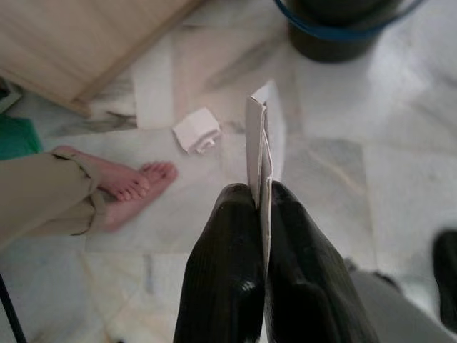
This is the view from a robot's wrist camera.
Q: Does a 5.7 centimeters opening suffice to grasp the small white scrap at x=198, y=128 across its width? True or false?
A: false
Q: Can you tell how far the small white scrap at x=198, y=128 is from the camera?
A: 701 millimeters
